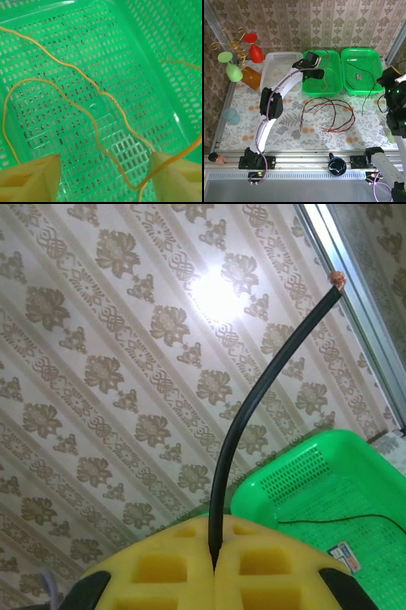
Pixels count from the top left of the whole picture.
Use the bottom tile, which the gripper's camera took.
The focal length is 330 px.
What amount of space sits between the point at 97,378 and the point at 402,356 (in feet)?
1.75

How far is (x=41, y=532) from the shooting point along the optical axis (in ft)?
2.20

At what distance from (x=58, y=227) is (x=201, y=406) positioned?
0.36m

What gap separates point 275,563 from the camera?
7.2cm

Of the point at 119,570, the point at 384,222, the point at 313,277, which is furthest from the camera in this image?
the point at 313,277

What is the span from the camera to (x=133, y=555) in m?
0.07

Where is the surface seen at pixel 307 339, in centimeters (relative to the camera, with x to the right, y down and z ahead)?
(18.9, -12.1, 59.2)

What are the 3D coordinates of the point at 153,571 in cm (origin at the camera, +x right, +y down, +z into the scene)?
(-1.1, 3.6, 7.3)

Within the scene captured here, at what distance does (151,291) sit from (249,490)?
0.41m

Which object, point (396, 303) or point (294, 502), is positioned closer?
point (396, 303)

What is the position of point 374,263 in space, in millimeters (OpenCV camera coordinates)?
(252, -210, 474)

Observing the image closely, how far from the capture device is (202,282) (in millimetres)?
536

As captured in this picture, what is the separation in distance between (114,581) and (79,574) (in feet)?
2.56

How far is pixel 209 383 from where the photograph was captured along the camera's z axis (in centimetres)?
60.0

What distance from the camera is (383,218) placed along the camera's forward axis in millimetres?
403

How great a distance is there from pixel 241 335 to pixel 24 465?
0.46 metres

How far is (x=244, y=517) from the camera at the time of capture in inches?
23.80

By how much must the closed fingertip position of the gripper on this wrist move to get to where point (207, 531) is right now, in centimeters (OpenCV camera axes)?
(-0.2, -0.5, -1.3)

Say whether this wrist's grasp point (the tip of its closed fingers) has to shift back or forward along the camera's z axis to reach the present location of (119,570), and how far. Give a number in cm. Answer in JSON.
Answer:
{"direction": "back", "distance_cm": 2.9}

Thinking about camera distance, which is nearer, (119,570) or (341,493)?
(119,570)

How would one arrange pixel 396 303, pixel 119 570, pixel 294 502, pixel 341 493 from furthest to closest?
pixel 294 502 → pixel 341 493 → pixel 396 303 → pixel 119 570

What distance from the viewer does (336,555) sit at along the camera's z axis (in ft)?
1.72

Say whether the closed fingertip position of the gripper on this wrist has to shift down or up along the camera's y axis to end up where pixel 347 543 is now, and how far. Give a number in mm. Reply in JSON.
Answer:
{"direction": "down", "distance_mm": 187}

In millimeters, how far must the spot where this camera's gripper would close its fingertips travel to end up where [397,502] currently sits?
491

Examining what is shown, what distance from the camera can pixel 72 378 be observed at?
566 mm

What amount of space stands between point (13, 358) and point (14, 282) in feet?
0.39

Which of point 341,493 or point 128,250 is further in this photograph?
point 341,493
